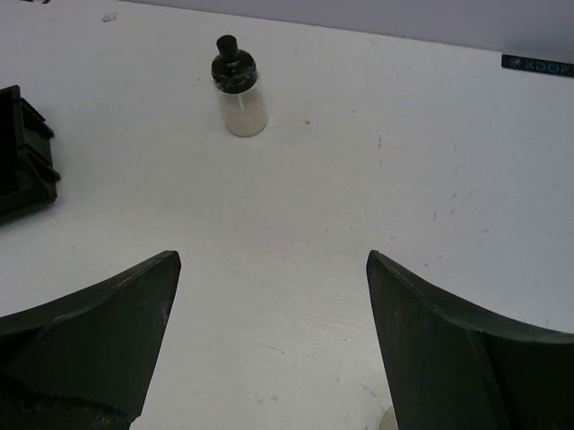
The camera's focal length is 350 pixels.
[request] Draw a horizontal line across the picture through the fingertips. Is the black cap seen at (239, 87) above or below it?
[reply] above
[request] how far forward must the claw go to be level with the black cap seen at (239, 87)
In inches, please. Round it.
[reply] 13 in
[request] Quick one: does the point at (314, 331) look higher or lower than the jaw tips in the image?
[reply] lower
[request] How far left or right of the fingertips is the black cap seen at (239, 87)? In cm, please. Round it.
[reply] 6 cm left
